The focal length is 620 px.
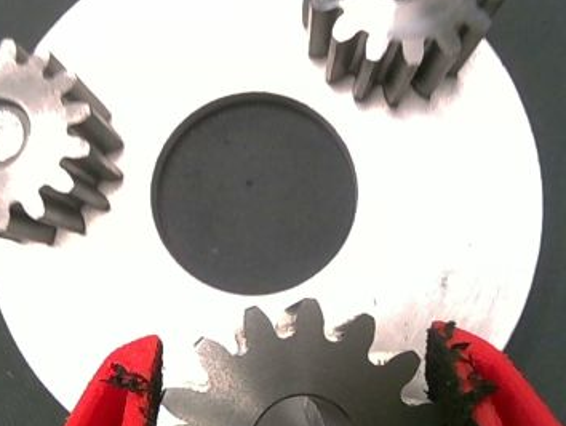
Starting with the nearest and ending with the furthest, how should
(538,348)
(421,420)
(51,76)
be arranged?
(421,420)
(51,76)
(538,348)

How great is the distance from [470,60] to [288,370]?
0.099 metres

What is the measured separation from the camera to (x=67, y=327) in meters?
0.143

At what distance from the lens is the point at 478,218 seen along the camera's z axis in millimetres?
149

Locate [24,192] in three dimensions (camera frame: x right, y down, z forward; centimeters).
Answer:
(-5.3, -0.4, 12.2)

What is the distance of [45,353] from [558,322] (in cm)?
12.2

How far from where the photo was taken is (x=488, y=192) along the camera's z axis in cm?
15.0

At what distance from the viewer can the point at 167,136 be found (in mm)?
151

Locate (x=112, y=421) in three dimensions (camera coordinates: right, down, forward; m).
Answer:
(-0.023, 0.028, 0.081)

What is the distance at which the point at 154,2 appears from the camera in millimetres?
156

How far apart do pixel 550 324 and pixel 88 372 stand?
11.0cm

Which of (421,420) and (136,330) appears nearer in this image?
(421,420)

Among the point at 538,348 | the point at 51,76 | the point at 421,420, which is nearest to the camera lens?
the point at 421,420

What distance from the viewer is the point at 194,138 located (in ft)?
0.515

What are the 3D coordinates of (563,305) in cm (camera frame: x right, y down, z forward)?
(6.7, 2.2, 15.2)

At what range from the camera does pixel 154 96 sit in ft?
0.499

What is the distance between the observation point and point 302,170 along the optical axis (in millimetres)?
156

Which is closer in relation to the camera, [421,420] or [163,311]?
[421,420]

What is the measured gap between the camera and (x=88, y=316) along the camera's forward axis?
0.472 feet

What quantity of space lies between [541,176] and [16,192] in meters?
0.124

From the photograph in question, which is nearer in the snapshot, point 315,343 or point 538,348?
point 315,343

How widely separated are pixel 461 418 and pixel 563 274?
85 millimetres

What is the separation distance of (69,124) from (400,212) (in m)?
0.078
